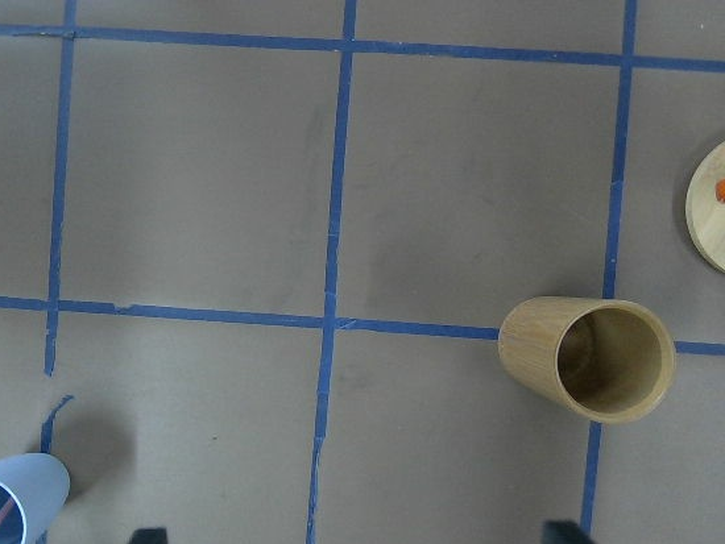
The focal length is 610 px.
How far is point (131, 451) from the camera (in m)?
0.546
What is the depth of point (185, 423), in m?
0.543
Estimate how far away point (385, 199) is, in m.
0.525
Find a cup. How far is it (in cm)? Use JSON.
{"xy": [597, 356], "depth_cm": 49.9}
